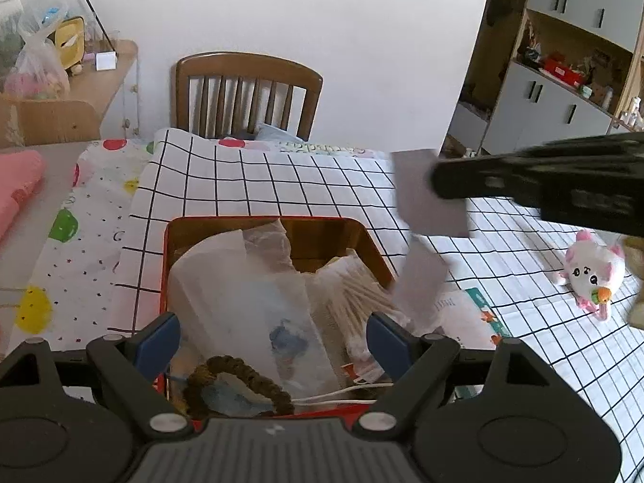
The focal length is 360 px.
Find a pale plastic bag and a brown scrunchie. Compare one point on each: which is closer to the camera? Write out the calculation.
Pale plastic bag: pixel (238, 300), depth ≈ 24.9 cm
Brown scrunchie: pixel (204, 376), depth ≈ 21.8 cm
Depths: 21.8 < 24.9
Answer: brown scrunchie
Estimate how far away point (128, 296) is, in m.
0.30
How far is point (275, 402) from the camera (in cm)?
20.0
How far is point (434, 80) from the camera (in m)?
1.26
